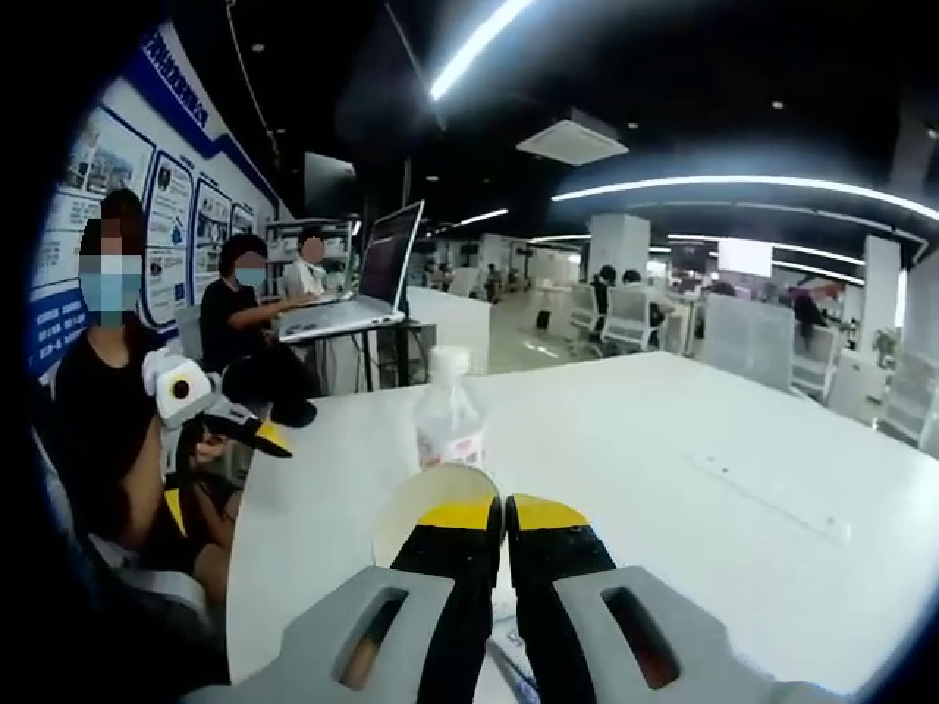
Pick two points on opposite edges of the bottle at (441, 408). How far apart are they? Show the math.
Physical size ≈ 5.3 cm
Opposite edges: (415, 408), (480, 408)
Apparent size = 480 - 415 = 65 px
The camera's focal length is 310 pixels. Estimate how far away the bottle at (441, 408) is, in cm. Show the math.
Distance from the camera = focal length · physical size / apparent size = 310 · 5.3 / 65 = 25.3 cm
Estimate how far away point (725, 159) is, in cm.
229.9
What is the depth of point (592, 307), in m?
3.306
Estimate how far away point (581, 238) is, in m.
5.001
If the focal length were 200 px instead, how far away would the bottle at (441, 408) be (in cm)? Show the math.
Distance from the camera = focal length · physical size / apparent size = 200 · 5.3 / 65 = 16.3 cm
